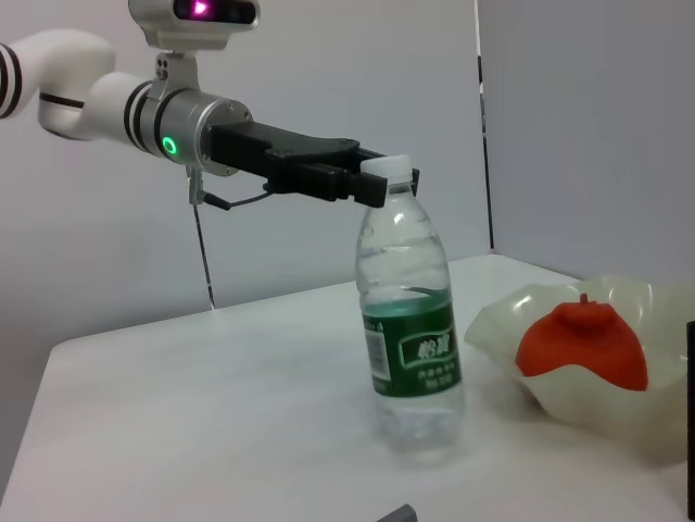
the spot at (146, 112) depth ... 474 mm
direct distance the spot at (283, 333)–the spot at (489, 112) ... 419 mm
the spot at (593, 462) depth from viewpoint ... 410 mm
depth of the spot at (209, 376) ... 622 mm
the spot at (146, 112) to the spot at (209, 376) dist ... 262 mm
